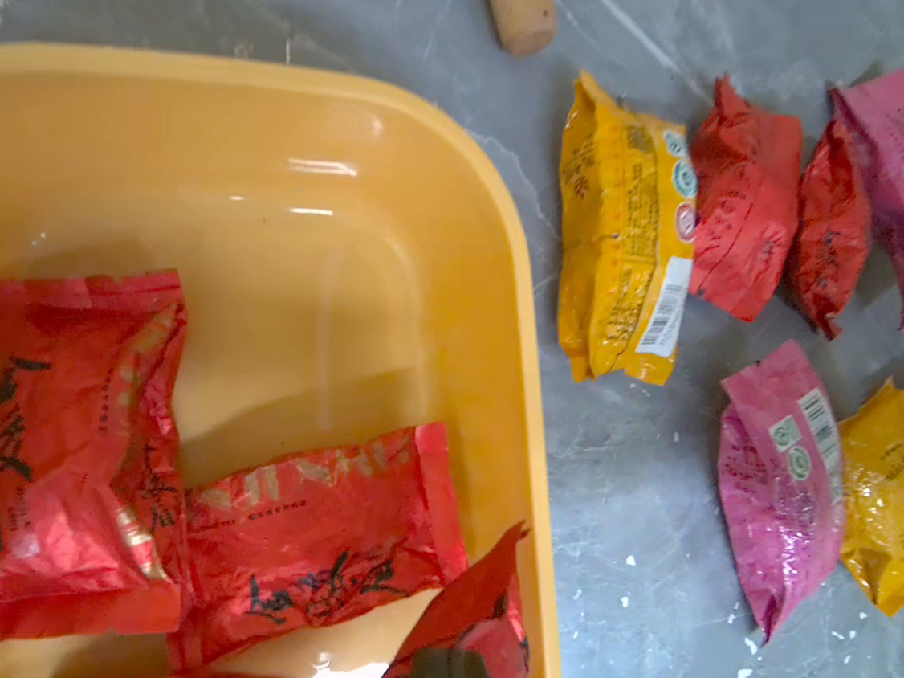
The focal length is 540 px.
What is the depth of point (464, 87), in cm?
22.5
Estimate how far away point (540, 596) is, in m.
0.159
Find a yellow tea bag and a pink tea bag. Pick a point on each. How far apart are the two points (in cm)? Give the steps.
Yellow tea bag: pixel (624, 168), depth: about 20.7 cm
Pink tea bag: pixel (779, 443), depth: about 24.0 cm
Offset in the image plane: about 13.1 cm
Depth offset = 24.0 - 20.7 = 3.3 cm
Straight-line distance = sqrt(offset in the image plane^2 + depth offset^2) = sqrt(13.1^2 + 3.3^2) = 13.5 cm
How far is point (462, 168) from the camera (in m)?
0.156
